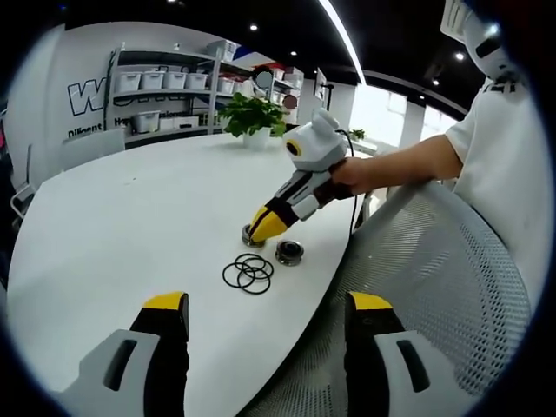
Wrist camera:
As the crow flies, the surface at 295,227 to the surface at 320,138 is 18.4 centimeters.
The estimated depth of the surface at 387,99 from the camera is 392.7 centimeters.
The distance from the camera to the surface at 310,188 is 23.1 centimeters.
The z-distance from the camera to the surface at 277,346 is 15.4 centimeters.
